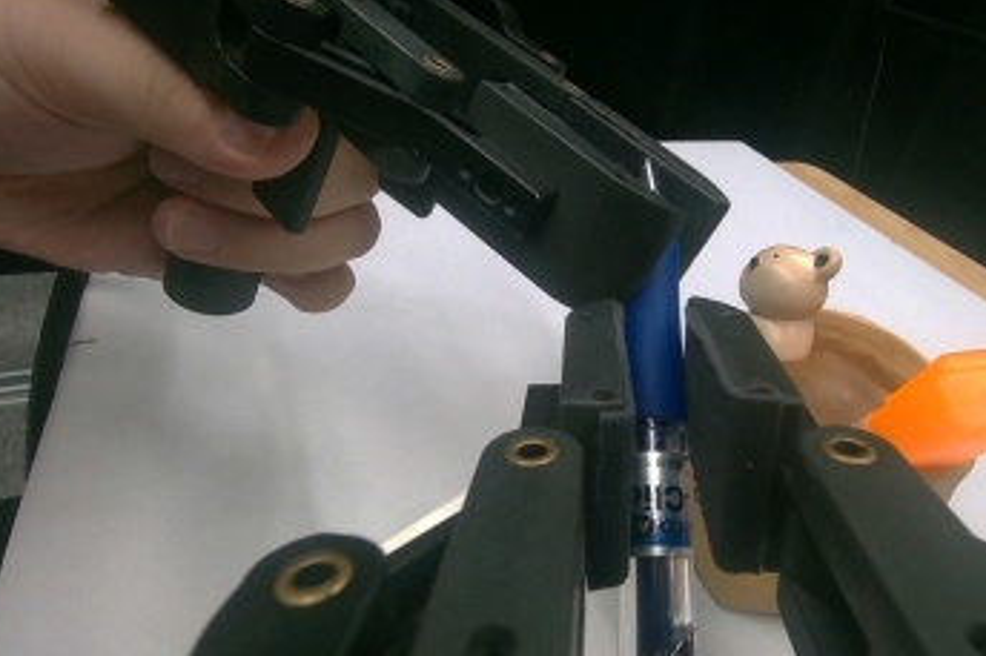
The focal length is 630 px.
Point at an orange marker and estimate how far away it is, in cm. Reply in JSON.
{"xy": [975, 405], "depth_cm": 12.8}
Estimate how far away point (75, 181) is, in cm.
15.8
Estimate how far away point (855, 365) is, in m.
0.220
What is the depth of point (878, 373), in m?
0.215
